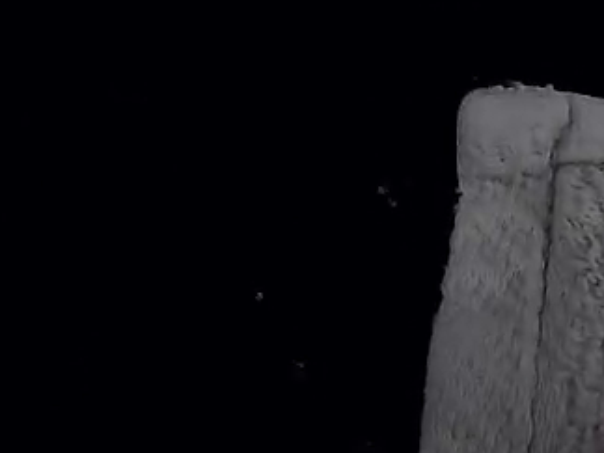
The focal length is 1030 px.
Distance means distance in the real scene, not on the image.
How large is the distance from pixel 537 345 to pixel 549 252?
1.2 centimetres

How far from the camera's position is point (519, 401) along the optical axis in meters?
0.115

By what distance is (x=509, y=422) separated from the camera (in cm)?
11.4

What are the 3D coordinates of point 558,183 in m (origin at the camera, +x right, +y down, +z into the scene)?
(0.031, -0.005, 0.122)

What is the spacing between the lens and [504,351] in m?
0.117

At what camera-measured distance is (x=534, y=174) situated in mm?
124

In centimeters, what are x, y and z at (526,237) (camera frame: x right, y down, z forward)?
(2.7, 0.1, 12.1)

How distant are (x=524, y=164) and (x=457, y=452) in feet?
0.118

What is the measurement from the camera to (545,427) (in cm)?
11.4

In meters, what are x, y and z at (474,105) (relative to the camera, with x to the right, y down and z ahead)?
(0.021, -0.015, 0.126)

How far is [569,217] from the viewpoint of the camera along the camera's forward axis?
0.397 ft

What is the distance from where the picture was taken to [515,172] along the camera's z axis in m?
0.124

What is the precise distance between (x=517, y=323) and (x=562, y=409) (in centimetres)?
1.2

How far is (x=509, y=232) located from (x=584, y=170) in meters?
0.012

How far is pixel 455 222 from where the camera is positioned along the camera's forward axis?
12.5 centimetres

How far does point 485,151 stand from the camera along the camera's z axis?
0.125 meters
